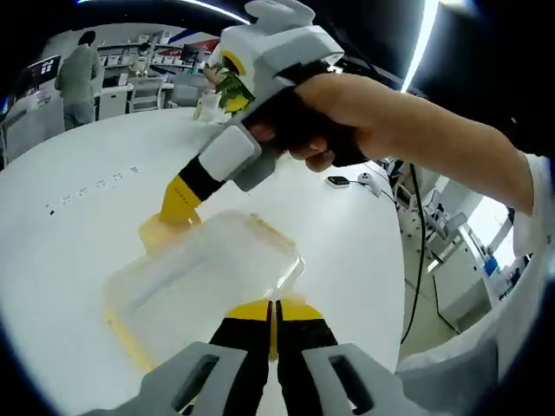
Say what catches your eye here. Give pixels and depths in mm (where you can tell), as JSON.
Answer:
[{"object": "white table", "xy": [78, 156]}, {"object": "yellow latch", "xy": [156, 232]}, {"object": "small plant", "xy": [232, 87], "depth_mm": 420}, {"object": "clear plastic container", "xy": [208, 269]}, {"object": "person", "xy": [82, 74]}]

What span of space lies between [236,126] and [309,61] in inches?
2.29

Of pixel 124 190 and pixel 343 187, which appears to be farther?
pixel 343 187

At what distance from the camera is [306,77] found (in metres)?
0.086

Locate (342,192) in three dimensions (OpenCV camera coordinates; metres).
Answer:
(0.220, -0.070, 0.558)

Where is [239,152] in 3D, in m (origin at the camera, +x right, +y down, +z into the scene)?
(-0.017, -0.030, 0.086)

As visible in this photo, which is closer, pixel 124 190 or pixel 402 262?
pixel 124 190

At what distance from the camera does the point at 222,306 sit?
0.184 metres

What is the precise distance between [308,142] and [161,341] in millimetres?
218

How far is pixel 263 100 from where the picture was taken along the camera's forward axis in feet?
0.260

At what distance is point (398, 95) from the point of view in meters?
0.073

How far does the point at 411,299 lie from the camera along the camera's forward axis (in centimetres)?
134.6

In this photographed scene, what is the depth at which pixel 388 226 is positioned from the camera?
0.501 meters

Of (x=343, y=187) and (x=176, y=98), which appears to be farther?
(x=176, y=98)

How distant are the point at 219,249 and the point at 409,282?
87.06 inches

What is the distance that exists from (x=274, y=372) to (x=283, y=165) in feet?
1.690

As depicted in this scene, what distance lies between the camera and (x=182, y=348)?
0.129 m

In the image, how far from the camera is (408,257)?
194.6 cm
